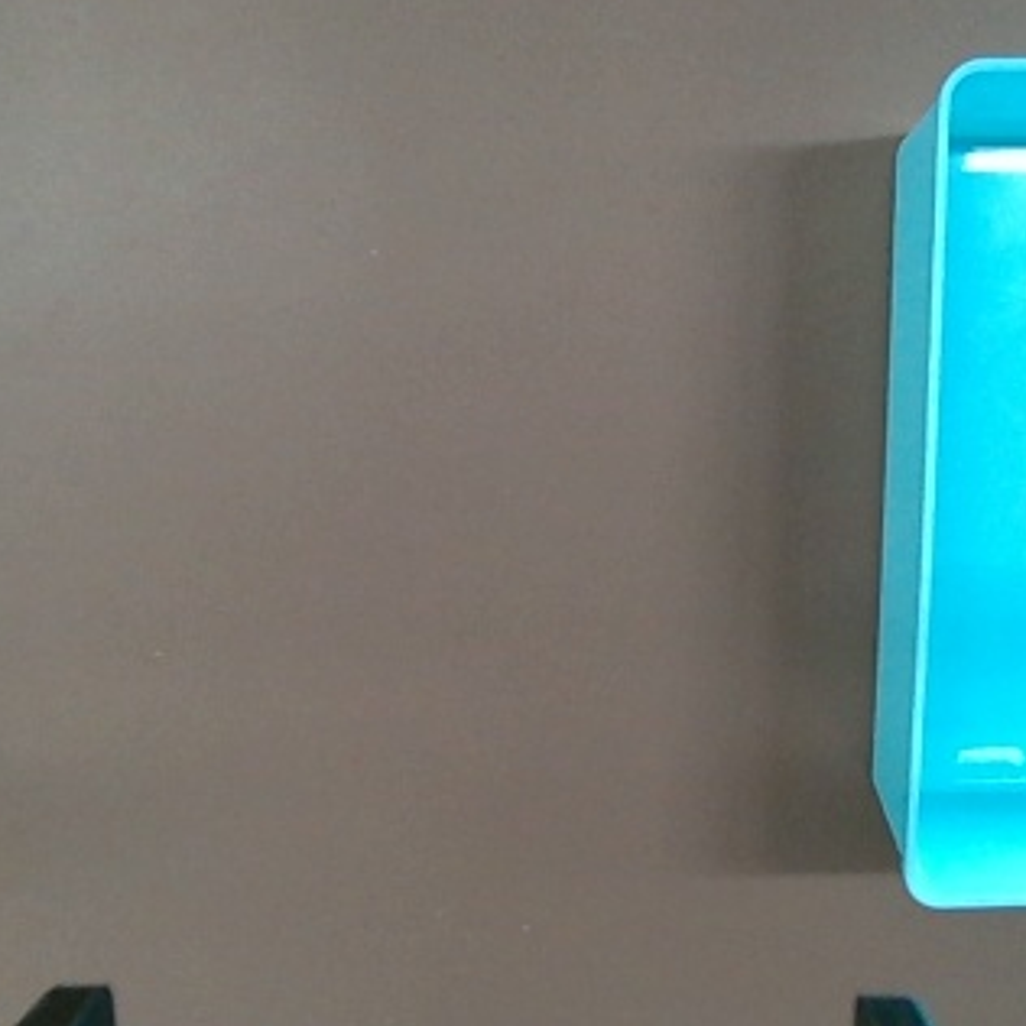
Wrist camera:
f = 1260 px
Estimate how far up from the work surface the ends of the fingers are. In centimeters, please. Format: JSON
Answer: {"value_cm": 41.5}
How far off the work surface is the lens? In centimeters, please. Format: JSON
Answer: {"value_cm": 56.6}
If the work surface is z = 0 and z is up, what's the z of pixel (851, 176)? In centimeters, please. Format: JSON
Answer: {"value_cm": 0.0}
